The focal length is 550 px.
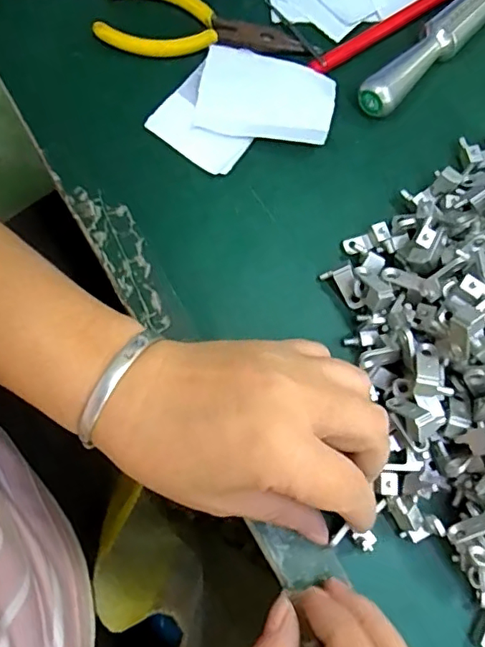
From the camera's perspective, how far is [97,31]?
0.303 metres

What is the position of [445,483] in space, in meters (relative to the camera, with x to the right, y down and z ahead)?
(0.094, 0.074, 0.260)

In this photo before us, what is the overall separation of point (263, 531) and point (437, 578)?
0.081 metres

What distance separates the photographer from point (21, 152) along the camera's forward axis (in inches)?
46.23

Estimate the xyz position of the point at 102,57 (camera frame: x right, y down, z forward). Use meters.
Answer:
(-0.080, -0.153, 0.310)

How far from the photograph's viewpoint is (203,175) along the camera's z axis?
0.964 feet

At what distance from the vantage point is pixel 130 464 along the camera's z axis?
21.6cm

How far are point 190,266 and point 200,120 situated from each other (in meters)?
0.084

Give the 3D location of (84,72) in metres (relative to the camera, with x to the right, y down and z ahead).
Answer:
(-0.091, -0.144, 0.310)

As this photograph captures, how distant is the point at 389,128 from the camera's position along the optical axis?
0.310 meters

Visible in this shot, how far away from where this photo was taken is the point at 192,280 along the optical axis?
0.284 meters

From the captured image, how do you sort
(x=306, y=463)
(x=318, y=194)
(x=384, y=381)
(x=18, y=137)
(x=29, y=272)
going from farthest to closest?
(x=18, y=137)
(x=318, y=194)
(x=384, y=381)
(x=29, y=272)
(x=306, y=463)

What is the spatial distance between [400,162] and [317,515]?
0.631 feet

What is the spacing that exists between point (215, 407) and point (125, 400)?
0.116 feet

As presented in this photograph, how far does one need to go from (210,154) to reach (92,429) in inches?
6.30

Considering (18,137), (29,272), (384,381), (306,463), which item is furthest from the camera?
(18,137)

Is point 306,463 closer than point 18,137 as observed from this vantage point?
Yes

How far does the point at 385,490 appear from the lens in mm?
254

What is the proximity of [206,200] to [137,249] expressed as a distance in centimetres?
4.5

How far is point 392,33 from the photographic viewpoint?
323mm

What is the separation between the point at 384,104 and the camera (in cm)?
29.8

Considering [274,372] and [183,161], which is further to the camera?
[183,161]

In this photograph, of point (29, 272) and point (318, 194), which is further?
point (318, 194)
